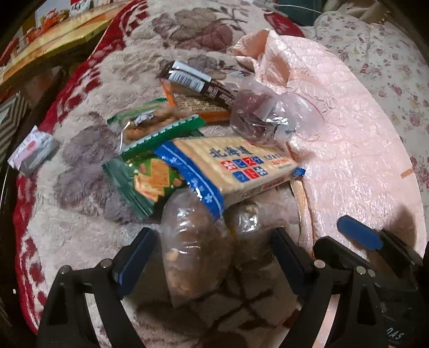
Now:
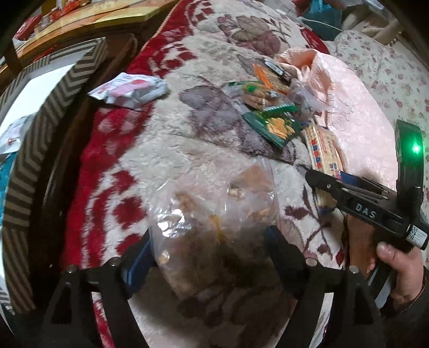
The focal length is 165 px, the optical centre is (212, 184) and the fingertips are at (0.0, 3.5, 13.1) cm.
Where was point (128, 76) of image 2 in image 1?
[29, 136]
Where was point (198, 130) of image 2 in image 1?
[60, 202]
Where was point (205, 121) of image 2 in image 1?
[65, 190]
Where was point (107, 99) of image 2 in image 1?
[16, 168]
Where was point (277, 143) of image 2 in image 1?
[144, 208]
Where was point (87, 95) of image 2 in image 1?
[7, 162]
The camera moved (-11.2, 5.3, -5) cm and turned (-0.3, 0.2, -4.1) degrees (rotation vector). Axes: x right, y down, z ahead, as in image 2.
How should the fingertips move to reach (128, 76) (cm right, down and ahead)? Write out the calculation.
In image 1: (29, 136)
Lens distortion: too large to triangulate
Depth: about 14.0 cm
Right of the camera: about -9.5 cm
Down from the camera: about -12.4 cm
Offset = (right, down, depth) - fingertips = (-9.5, -12.4, 14.0) - (0.0, 3.5, 13.1) = (-9.5, -15.9, 0.9) cm
Between the fingers? no
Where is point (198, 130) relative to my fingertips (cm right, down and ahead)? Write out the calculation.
In image 1: (60, 202)
Lens distortion: too large to triangulate
Depth: about 14.1 cm
Right of the camera: about -1.3 cm
Down from the camera: about -4.8 cm
Offset = (right, down, depth) - fingertips = (-1.3, -4.8, 14.1) - (0.0, 3.5, 13.1) = (-1.3, -8.3, 1.0) cm
Between the fingers? no
